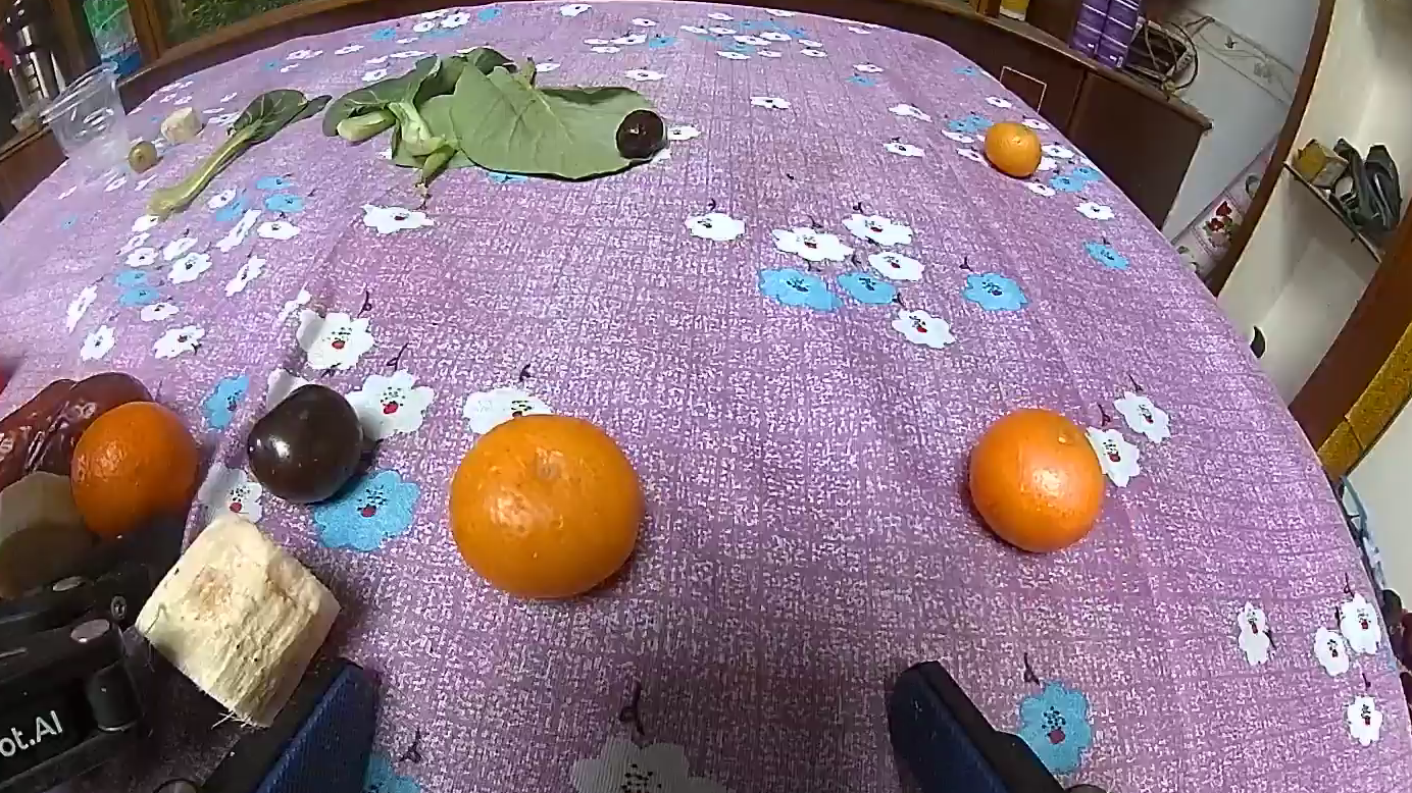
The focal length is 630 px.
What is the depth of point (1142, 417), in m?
0.158
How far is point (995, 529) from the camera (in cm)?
12.8
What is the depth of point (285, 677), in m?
0.097
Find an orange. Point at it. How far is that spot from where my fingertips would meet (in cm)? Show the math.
Where the fingertips would meet: pixel (636, 656), depth ≈ 12.9 cm
Orange: pixel (541, 495), depth ≈ 10.7 cm
Ahead = object depth − fingertip depth = 10.7 − 12.9 = -2.2 cm
Right of the fingertips ≈ -1.7 cm
Down from the fingertips ≈ -3.5 cm
Distance = √(ahead² + right² + down²) = √((-2.2)² + (-1.7)² + (-3.5)²) = 4.5 cm
